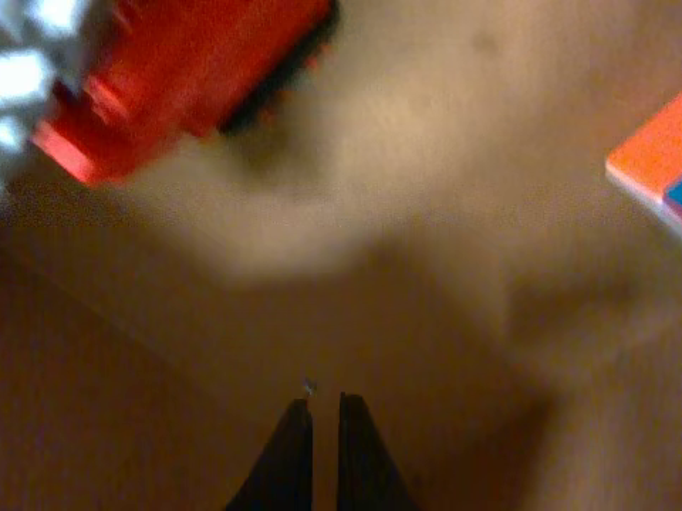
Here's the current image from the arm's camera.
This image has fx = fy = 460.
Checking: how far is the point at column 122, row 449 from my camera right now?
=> Depth: 5.0 inches.
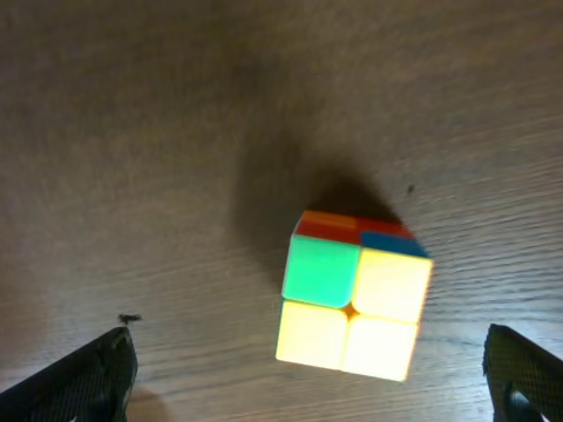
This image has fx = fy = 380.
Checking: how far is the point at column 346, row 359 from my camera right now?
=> Depth: 5.5 inches.
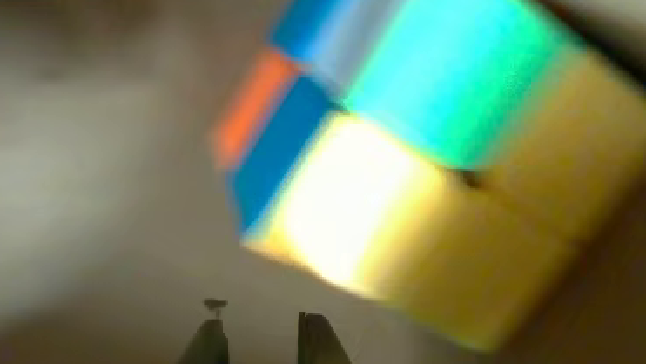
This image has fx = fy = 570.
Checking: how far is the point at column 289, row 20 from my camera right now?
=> Depth: 4.7 inches.
